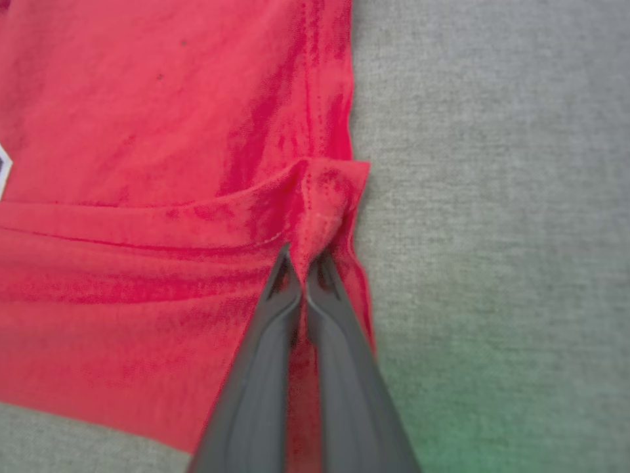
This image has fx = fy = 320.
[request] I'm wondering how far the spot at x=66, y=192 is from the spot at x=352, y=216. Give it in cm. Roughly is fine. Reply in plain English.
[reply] The direct distance between the spot at x=352, y=216 and the spot at x=66, y=192 works out to 10 centimetres.
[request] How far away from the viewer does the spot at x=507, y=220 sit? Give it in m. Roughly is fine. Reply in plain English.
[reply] From the lens, the spot at x=507, y=220 is about 0.09 metres away.
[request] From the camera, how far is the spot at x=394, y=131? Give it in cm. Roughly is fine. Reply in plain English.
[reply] Looking through the camera, the spot at x=394, y=131 is about 10 centimetres away.
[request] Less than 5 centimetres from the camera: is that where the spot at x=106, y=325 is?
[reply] no
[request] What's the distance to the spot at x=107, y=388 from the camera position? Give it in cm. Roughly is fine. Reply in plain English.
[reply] The camera sees the spot at x=107, y=388 at a depth of 10 centimetres.
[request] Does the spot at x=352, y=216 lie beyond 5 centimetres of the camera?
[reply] yes
